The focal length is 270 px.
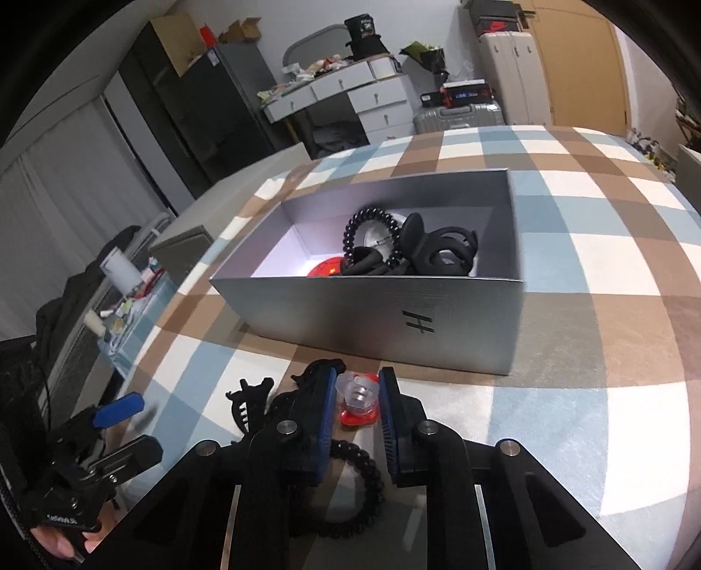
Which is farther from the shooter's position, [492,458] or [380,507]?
[380,507]

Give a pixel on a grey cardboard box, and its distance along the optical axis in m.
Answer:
(394, 316), 0.112 m

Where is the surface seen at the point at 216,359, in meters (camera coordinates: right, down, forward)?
(-0.123, 0.047, 0.208)

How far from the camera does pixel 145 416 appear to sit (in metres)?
0.194

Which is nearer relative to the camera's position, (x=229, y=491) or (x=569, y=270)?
(x=229, y=491)

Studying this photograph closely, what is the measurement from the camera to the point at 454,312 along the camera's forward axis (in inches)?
3.81

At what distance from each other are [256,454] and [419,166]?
1.185ft

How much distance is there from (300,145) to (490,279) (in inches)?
25.87

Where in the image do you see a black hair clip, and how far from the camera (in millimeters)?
(443, 254), 155 millimeters

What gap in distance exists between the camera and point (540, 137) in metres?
0.284

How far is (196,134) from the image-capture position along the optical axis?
1.698 m

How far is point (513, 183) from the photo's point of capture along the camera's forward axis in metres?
0.223

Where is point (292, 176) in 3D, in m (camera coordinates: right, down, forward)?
(-0.136, -0.261, 0.497)

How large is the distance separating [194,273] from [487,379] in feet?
1.336

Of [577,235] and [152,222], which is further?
[152,222]

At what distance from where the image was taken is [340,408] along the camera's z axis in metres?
0.137

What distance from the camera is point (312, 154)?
1.817 m

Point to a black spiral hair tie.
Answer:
(359, 491)

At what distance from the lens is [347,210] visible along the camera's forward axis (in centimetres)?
19.6

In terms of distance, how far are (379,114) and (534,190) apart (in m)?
1.529
